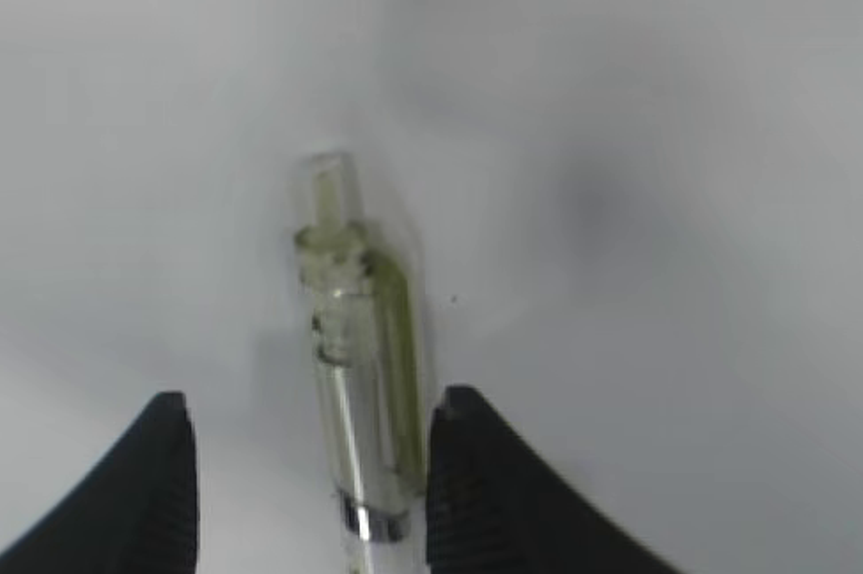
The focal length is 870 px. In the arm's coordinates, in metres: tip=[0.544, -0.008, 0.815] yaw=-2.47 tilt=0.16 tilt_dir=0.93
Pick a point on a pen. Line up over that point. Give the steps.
Pen: pixel (365, 479)
Going straight down, the gripper lands at: (318, 363)
Error right in the image ≈ 0.009 m
Error up in the image ≈ -0.020 m
Image right, in the arm's axes = (cos(yaw), sin(yaw)) = (cos(-2.47), sin(-2.47)) = (-0.783, -0.622)
Image up, in the arm's axes = (-sin(yaw), cos(yaw)) = (0.622, -0.783)
Move = error right × image right + error up × image up = 0.009 × (-0.783, -0.622) + (-0.020) × (0.622, -0.783) = (-0.019, 0.010) m
Target = tip + move = (0.544, -0.008) + (-0.019, 0.010) = (0.525, 0.002) m
Length of the move = √((-0.019)² + 0.010²) = 0.021 m
Lined up before moving (within 0.02 m)? 0.021 ≥ 0.02, so no
